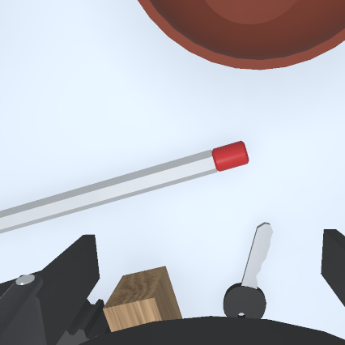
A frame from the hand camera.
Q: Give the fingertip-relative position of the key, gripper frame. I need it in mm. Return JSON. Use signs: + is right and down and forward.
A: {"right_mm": 20, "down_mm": 27, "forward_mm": 16}
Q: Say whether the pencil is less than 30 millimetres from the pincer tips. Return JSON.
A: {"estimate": false}
